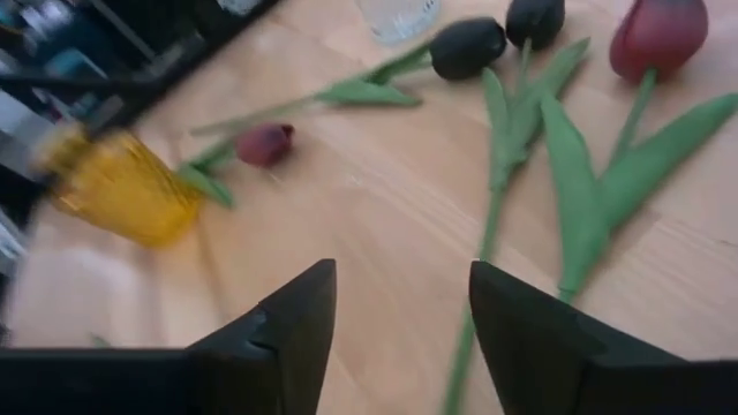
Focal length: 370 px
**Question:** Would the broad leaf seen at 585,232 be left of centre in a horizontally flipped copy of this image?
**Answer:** yes

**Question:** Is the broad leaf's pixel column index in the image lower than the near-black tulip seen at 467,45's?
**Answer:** no

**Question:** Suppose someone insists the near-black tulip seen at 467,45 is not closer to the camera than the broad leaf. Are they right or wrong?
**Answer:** right

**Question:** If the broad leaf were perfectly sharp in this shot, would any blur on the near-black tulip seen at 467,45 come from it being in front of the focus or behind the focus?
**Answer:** behind the focus

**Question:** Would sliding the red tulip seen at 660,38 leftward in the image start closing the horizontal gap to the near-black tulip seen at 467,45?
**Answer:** yes

